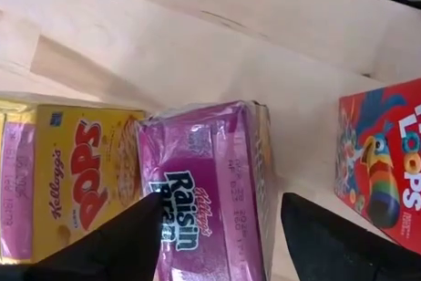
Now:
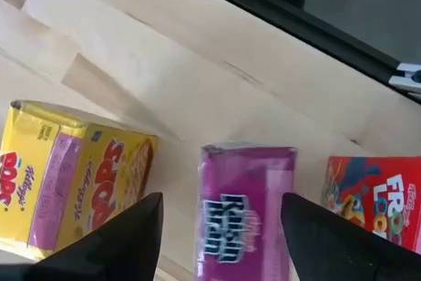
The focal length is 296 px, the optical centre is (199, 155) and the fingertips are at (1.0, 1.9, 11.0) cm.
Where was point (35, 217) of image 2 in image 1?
[1, 225]
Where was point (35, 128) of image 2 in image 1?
out of view
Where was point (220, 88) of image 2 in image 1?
[202, 43]
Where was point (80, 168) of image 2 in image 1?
[43, 159]
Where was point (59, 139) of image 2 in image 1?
[7, 129]
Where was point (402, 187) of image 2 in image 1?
out of view
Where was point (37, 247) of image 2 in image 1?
[12, 258]
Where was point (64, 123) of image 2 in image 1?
[9, 110]
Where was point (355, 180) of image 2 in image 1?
[374, 117]
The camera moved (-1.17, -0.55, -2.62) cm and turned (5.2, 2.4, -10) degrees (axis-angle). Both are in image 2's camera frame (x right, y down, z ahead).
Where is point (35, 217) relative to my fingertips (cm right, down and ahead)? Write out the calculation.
Match in image 1: (1, 225)
Lens distortion: small
Corrected for the turn = (1, 225) rotated by (-5.2, -2.4, 10) degrees = (-34, 218)
Shift in x = -34 - 35 = -69 px
Pixels from centre = -34 - 199 = -233 px
Depth = (focal length × move right - pixels from centre × move ahead) / shift = (296 × (-1.17) - (-233) × (-2.62)) / (-69) = (-346.32 - 610.46) / (-69) = -956.78 / (-69) = 13.9 cm
Right of the camera = (x - centre x) × depth / focal length = (35 - 199) × 13.9 / 296 = -7.7 cm
Down from the camera = (y - centre y) × depth / focal length = (217 - 155) × 13.9 / 296 = 2.9 cm
Offset = (right, down, depth) - fingertips = (-7.7, 2.9, 13.9) - (1.0, 1.9, 11.0) = (-8.7, 1.0, 2.9) cm
Between the fingers? no
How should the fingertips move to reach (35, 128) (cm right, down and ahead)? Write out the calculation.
Match in image 1: out of view, so can't triangulate
Depth ≈ 14.0 cm
Right of the camera = (x - centre x) × depth / focal length = (35 - 199) × 14.0 / 296 = -7.8 cm
Down from the camera = (y - centre y) × depth / focal length = (128 - 155) × 14.0 / 296 = -1.3 cm
Offset = (right, down, depth) - fingertips = (-7.8, -1.3, 14.0) - (1.0, 1.9, 11.0) = (-8.8, -3.2, 3.0) cm
Between the fingers? no
